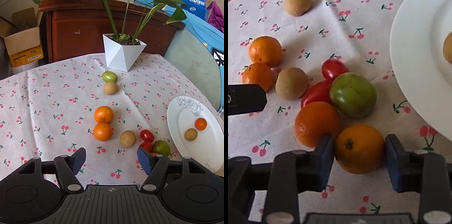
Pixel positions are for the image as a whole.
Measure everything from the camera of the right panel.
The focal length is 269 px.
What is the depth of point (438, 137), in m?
0.158
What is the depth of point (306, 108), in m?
0.175
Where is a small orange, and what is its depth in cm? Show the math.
Position in the image: (360, 148)
Endpoints: (357, 174), (361, 123)
Span in pixels = √((361 - 357)² + (174 - 123)²) = 51 px
Real span ≈ 2.7 cm
Depth = focal length × real span / span in pixels = 269 × 2.7 / 51 = 14.2 cm
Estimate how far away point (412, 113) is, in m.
0.174
